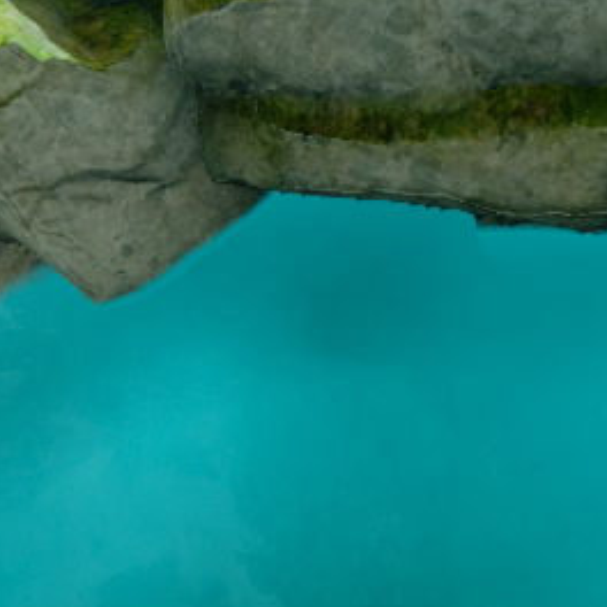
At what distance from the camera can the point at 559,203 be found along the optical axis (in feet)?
28.4

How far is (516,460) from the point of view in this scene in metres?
10.0

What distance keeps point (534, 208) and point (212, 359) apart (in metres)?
4.88

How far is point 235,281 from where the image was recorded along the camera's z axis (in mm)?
12140

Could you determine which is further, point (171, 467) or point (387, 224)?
point (387, 224)

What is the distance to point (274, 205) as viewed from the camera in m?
12.2

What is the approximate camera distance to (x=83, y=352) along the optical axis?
11730 mm

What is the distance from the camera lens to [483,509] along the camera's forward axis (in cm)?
1031

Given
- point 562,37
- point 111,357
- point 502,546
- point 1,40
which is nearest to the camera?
point 562,37

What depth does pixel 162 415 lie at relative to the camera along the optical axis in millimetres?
10593

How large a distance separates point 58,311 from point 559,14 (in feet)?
27.6

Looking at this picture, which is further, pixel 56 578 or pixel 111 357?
pixel 111 357

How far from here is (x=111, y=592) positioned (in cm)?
1051

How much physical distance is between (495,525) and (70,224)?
23.0ft

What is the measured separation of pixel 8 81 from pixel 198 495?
6.28 m

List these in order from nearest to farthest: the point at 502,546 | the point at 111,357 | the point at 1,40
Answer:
the point at 1,40
the point at 502,546
the point at 111,357

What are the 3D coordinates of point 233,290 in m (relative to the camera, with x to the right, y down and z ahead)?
(-1.23, -0.22, 12.08)

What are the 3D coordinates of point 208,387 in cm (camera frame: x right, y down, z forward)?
(-145, 121, 1062)

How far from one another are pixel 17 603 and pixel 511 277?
8572 millimetres

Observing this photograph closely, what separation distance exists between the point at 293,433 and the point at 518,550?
3.13 m

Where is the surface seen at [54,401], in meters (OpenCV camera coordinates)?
(-4.10, 1.59, 11.50)

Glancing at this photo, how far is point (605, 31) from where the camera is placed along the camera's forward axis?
7.75m

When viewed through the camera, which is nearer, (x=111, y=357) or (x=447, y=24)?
(x=447, y=24)
